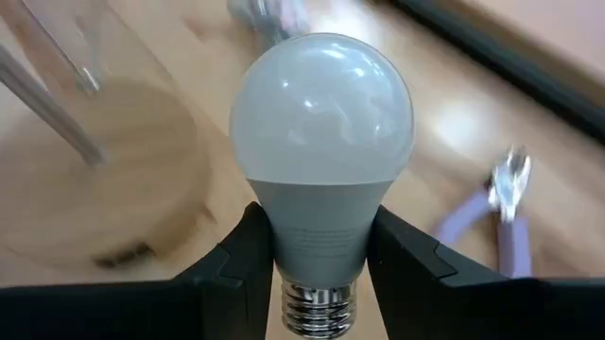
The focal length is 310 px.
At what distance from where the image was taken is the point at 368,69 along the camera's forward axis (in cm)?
8.4

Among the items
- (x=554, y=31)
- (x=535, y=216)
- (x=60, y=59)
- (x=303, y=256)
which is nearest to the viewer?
(x=303, y=256)

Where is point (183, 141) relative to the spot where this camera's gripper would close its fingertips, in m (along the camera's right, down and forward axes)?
(-0.097, -0.038, 0.118)

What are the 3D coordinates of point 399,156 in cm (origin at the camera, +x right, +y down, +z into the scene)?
(2.8, -0.3, 8.8)

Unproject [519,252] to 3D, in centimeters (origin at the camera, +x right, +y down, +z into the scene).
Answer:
(14.9, 5.8, 20.8)

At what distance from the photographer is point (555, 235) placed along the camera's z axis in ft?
0.765

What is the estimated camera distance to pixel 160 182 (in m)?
0.209

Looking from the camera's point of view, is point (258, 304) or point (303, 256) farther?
point (303, 256)

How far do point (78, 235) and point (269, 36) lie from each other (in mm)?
241

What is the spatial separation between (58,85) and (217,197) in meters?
0.204

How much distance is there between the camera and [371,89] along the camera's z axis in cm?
8.3

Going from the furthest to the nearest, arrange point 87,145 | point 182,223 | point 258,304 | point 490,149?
1. point 490,149
2. point 182,223
3. point 87,145
4. point 258,304

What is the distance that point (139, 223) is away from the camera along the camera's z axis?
0.193 metres

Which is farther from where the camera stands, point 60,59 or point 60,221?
point 60,59

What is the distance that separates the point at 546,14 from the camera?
369 mm

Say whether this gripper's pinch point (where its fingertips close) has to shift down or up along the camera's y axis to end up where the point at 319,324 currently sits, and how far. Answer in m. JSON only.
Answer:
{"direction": "down", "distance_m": 0.031}

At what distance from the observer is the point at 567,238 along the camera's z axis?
0.763ft

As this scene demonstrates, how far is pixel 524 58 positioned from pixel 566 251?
0.700 feet

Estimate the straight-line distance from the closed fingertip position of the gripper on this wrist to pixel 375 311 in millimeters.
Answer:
126

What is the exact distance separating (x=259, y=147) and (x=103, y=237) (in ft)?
0.518

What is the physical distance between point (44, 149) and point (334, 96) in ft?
0.786

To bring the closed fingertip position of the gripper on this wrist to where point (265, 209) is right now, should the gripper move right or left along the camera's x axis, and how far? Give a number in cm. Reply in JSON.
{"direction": "left", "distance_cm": 2.1}

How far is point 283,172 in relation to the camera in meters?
0.083

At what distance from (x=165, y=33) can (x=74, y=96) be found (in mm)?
115

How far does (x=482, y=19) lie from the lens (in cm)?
36.0

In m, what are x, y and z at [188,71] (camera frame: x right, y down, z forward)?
(-0.113, -0.096, 0.307)

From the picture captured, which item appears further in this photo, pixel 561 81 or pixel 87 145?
pixel 561 81
